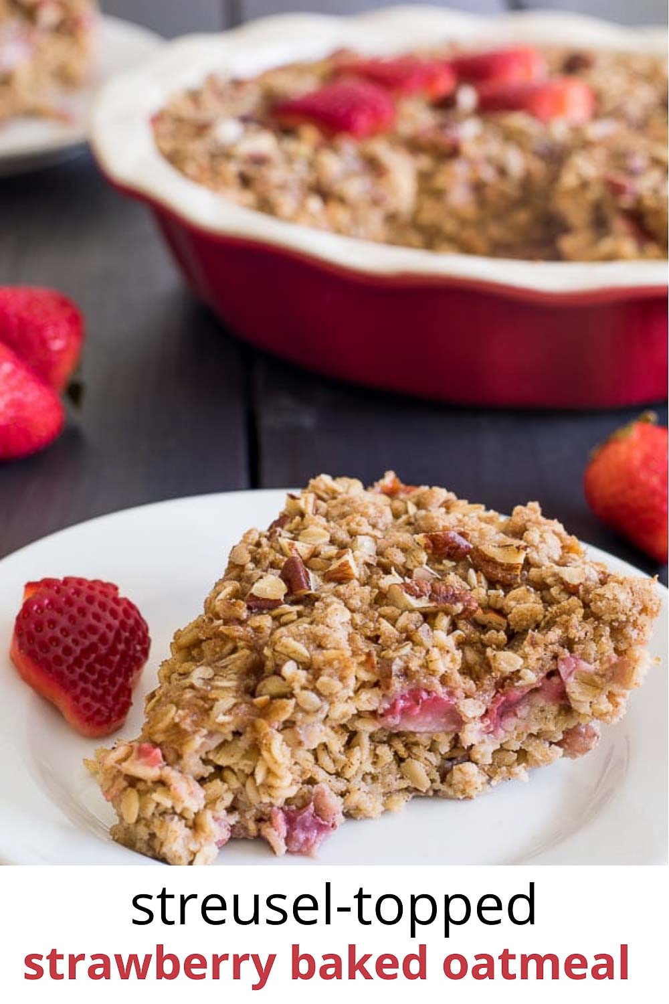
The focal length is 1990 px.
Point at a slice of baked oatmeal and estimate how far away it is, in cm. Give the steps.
Pixel: (373, 670)
Endpoints: (96, 774), (642, 577)
Span in the image = sqrt((642 - 96)^2 + (774 - 577)^2) = 580 px
True span ≈ 10.9 cm
Depth = focal length * true span / span in the image = 1990 * 10.9 / 580 = 37.4 cm
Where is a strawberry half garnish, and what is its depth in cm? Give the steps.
Pixel: (80, 650)
Endpoints: (50, 579), (114, 730)
Span in the image = sqrt((114 - 50)^2 + (730 - 579)^2) = 164 px
True span ≈ 3.2 cm
Depth = focal length * true span / span in the image = 1990 * 3.2 / 164 = 38.8 cm
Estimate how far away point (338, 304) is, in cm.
50.5
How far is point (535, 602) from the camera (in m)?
0.38
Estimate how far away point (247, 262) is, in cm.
51.4
